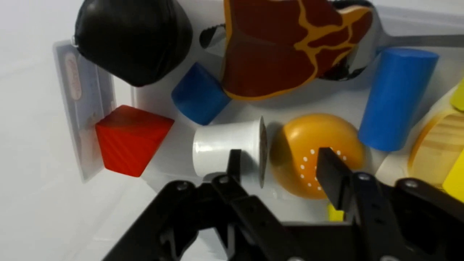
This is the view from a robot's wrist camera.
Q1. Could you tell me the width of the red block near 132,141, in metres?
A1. 0.040 metres

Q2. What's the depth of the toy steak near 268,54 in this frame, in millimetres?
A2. 158 millimetres

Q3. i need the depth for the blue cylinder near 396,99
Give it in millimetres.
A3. 155 millimetres

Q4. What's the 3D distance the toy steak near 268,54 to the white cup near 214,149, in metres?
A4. 0.067 metres

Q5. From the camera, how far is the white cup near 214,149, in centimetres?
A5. 16.9 centimetres

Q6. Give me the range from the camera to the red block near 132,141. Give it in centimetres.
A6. 16.7 centimetres

